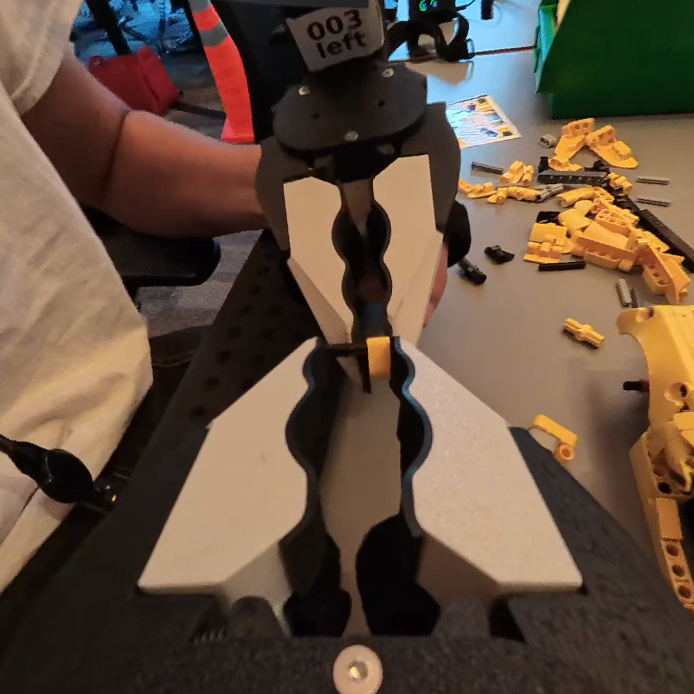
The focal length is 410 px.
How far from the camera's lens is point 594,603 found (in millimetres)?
55

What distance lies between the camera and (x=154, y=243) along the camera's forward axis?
0.434 meters

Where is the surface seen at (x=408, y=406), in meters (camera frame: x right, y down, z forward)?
(0.016, 0.016, 0.101)

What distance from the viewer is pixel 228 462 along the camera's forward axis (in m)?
0.084

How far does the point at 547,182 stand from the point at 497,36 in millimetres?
431

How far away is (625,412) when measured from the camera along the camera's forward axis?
0.213 meters

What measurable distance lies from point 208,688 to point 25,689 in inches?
0.97

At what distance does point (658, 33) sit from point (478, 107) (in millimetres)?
172

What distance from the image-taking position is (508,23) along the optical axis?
2.276 ft

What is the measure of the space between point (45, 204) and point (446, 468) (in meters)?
0.310

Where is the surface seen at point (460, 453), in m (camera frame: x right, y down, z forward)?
(0.024, 0.023, 0.085)

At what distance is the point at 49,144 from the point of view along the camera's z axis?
1.128 ft

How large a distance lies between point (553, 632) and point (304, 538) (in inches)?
1.57

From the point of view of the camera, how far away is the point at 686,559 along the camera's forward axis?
0.161 m

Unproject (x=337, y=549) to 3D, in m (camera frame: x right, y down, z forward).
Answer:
(-0.004, 0.098, 0.188)

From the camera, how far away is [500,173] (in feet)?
1.305

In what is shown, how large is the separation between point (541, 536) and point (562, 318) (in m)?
0.232

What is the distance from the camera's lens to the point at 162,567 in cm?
6.3
